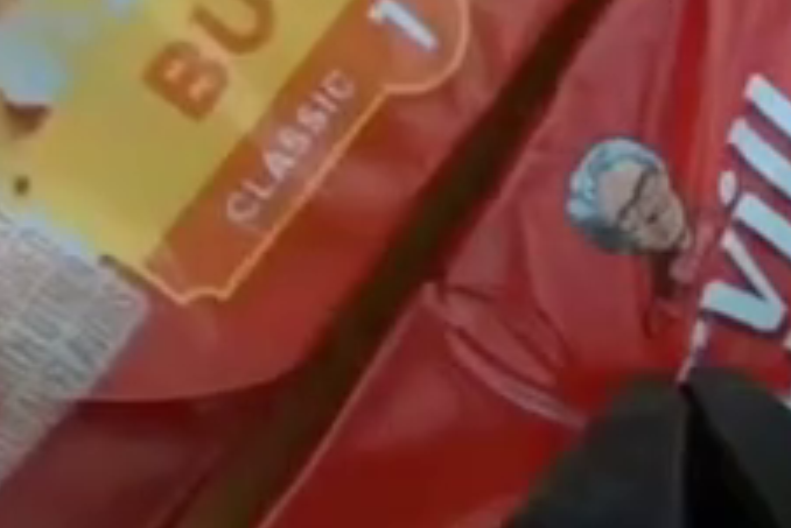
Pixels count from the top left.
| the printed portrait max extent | 1.4 cm. |
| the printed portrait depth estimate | 10.8 cm. |
